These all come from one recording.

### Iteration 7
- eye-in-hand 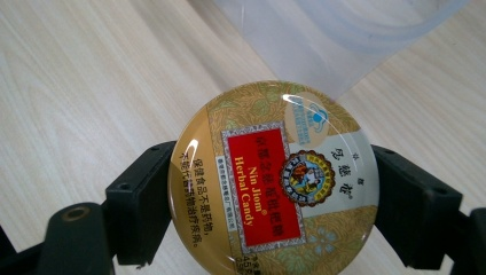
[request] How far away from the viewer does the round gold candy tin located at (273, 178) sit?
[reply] 2.7 in
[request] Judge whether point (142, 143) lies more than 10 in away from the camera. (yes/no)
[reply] no
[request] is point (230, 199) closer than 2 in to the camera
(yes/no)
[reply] no
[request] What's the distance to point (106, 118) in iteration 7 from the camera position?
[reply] 7.8 in

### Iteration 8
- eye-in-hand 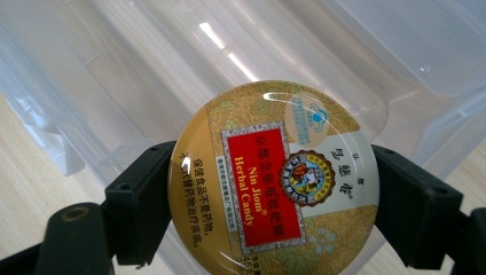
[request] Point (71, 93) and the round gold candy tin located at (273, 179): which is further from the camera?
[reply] point (71, 93)
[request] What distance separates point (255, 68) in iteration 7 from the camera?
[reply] 8.4 in

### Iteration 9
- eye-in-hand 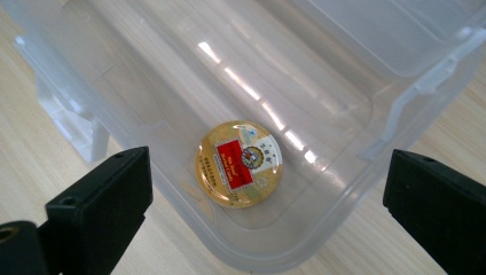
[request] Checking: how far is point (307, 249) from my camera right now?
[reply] 8.2 in
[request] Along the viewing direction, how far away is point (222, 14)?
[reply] 10.2 in
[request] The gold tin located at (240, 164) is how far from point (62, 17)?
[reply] 9.6 in
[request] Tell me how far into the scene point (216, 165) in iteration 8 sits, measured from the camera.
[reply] 2.7 in
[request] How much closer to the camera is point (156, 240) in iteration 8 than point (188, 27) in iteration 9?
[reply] 7.2 in
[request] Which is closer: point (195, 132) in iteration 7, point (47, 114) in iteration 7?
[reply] point (195, 132) in iteration 7
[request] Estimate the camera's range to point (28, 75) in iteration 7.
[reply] 8.0 in
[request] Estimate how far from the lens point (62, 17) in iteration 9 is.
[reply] 10.1 in
